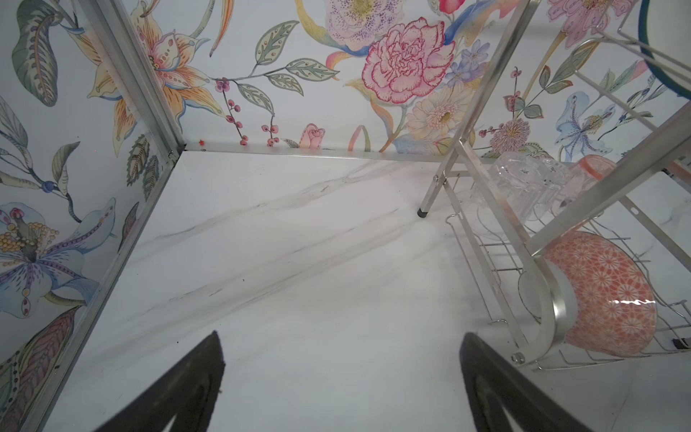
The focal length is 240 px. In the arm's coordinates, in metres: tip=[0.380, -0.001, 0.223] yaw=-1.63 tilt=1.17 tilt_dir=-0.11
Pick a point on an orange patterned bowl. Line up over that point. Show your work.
Orange patterned bowl: pixel (613, 329)
Going straight down, the gripper lands at: (319, 401)
Gap right in the picture ≈ 0.251 m
Gap up in the picture ≈ 0.038 m
Picture right, in the arm's axes = (cos(yaw), sin(yaw)) = (cos(-1.63), sin(-1.63)) = (-0.059, -0.998)
Picture up, in the arm's axes = (-sin(yaw), cos(yaw)) = (0.998, -0.059)
Move = gap right * picture right + gap up * picture up = 0.251 * (-0.059, -0.998) + 0.038 * (0.998, -0.059) = (0.023, -0.253) m
Target = tip + move = (0.380, -0.001) + (0.023, -0.253) = (0.403, -0.254) m
Length of the move = sqrt(0.023^2 + (-0.253)^2) = 0.254 m
Lined up already (within 0.02 m)? 0.254 >= 0.02, so no
